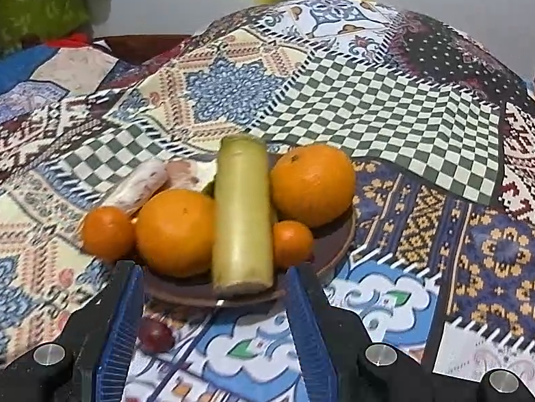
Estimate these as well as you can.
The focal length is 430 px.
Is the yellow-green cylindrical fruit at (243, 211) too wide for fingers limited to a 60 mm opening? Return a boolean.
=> false
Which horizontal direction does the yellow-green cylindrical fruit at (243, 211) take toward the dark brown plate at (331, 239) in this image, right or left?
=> right
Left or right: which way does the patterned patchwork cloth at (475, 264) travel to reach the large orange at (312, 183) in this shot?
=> left
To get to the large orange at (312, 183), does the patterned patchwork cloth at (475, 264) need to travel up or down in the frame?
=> up
